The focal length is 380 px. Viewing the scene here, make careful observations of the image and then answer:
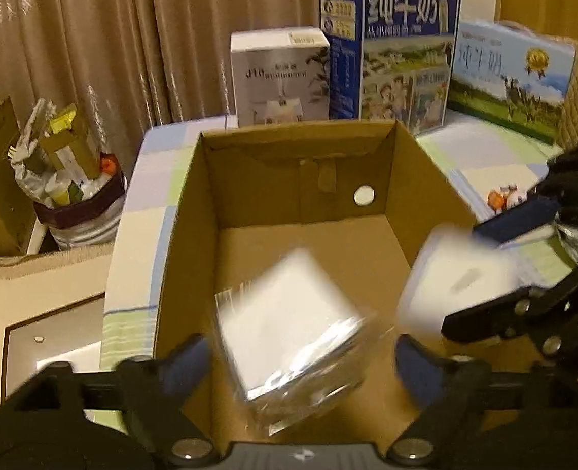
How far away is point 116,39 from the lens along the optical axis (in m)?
1.27

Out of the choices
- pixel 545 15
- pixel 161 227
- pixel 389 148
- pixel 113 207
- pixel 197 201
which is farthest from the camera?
pixel 113 207

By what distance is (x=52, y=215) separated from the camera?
0.94 meters

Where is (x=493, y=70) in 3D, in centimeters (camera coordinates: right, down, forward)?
(39.9, -33.0, 61.7)

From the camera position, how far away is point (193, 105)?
1492 mm

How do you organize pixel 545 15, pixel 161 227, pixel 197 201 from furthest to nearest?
1. pixel 545 15
2. pixel 161 227
3. pixel 197 201

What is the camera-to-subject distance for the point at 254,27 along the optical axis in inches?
53.67

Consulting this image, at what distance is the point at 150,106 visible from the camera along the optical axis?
4.762 ft

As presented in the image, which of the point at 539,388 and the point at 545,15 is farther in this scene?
the point at 545,15

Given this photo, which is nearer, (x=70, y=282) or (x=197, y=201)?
(x=197, y=201)

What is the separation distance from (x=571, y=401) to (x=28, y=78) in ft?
5.88

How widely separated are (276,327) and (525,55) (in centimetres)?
72.1

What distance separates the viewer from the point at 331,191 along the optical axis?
0.43 m

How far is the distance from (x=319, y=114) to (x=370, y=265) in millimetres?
251

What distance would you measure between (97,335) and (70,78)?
1240mm

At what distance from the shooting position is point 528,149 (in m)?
0.60

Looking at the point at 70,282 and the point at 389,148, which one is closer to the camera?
the point at 389,148

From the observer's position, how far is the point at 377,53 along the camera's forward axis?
0.48m

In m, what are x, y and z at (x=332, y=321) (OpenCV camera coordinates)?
(0.015, 0.031, 0.133)

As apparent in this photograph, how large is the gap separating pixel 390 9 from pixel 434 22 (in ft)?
0.34

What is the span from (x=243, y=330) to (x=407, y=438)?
0.09 m

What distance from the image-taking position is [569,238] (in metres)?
0.37

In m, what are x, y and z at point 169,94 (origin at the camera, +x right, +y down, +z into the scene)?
(-0.500, -0.584, 1.444)
